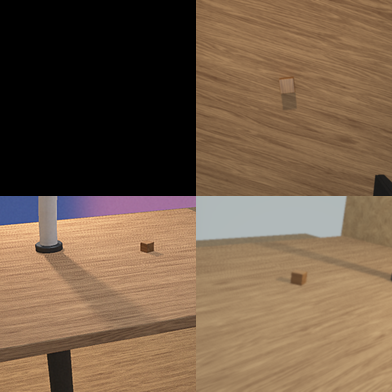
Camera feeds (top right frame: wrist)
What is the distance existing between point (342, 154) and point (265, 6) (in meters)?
0.36

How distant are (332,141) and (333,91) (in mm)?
117

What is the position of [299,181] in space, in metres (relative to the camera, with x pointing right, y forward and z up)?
(0.012, 0.461, -0.205)

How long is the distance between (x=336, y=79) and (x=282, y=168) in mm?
245

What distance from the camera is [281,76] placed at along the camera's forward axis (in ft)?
1.33

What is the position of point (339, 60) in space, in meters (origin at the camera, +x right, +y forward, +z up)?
(0.095, 0.396, 0.077)

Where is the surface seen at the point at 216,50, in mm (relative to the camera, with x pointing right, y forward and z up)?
(-165, 394, 101)

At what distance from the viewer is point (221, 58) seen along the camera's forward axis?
397mm

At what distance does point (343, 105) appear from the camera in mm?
417

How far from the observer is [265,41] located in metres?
0.39

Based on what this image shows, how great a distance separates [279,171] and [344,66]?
288 millimetres

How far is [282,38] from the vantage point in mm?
387

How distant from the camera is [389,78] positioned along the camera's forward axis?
0.40 m

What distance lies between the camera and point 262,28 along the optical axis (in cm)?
38.3

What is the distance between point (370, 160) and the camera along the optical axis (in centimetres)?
44.6

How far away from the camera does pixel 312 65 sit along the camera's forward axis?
0.40 m
